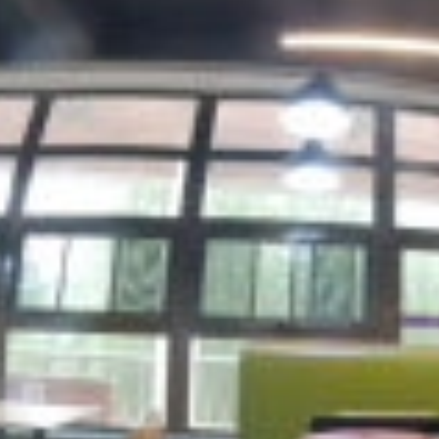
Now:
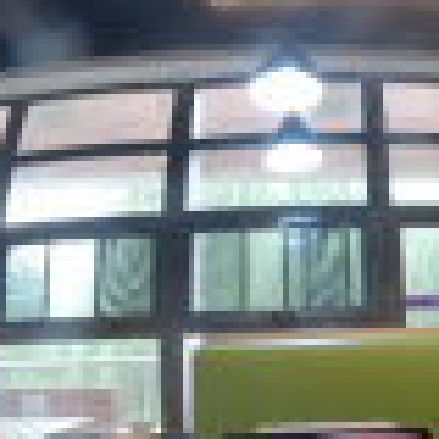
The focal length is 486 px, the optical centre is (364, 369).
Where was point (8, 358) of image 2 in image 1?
[18, 343]
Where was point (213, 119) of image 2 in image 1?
[230, 130]
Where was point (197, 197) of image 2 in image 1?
[210, 204]
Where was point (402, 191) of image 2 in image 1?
[405, 215]
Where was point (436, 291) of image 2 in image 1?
[430, 312]
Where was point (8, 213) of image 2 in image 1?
[28, 203]
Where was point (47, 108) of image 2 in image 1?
[72, 104]
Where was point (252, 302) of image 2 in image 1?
[259, 310]
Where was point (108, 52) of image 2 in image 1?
[136, 57]
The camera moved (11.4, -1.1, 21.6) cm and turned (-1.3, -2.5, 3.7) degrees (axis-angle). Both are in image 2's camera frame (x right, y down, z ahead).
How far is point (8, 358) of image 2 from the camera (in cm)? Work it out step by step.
Match in image 1: (18, 343)
Lens distortion: too large to triangulate
Depth ≈ 261.1 cm
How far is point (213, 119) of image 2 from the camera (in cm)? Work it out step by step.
Match in image 1: (230, 130)
Lens distortion: too large to triangulate
Depth ≈ 285.3 cm
